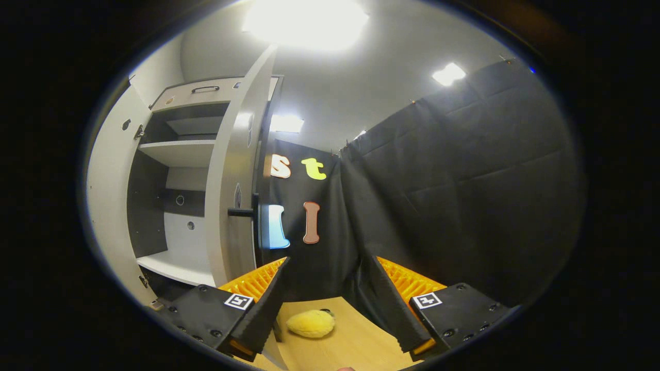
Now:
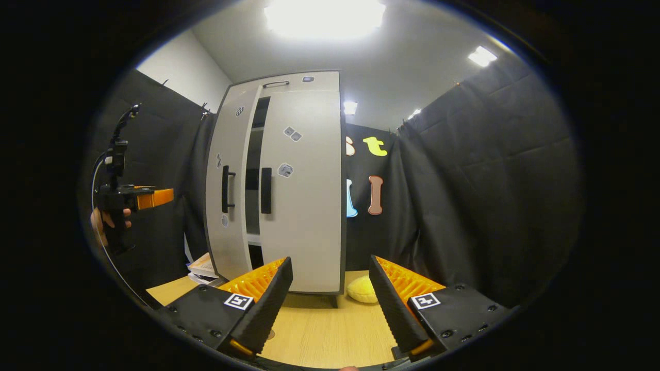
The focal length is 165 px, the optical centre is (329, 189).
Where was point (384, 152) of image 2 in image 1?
[324, 176]
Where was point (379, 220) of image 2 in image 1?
[316, 247]
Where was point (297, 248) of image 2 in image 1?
hidden
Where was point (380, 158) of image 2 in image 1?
[319, 182]
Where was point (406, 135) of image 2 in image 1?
[348, 157]
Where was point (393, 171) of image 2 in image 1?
[332, 197]
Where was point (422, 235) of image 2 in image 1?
[365, 263]
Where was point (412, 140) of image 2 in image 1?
[354, 162]
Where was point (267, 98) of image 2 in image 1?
[194, 106]
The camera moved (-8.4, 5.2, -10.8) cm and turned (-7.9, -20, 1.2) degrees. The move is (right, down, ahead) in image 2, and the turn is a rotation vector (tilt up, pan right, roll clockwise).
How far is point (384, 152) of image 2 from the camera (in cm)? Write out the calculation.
In image 1: (324, 176)
Lens distortion: too large to triangulate
Depth ≈ 133.3 cm
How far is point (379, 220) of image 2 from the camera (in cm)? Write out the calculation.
In image 1: (316, 247)
Lens distortion: too large to triangulate
Depth ≈ 117.6 cm
